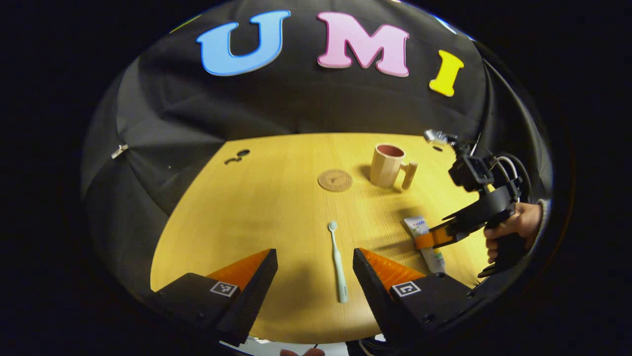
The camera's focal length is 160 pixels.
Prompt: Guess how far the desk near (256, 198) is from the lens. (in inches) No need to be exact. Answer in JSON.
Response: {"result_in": 15}

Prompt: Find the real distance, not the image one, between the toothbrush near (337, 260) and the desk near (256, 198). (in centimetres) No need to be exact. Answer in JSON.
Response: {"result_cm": 25}

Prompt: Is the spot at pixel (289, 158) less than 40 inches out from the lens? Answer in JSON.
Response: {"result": true}

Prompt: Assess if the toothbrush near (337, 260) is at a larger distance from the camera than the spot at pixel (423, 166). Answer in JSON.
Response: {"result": false}

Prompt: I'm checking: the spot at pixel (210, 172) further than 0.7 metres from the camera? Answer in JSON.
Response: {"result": false}

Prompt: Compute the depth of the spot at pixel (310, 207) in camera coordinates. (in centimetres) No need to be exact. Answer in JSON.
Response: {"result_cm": 35}

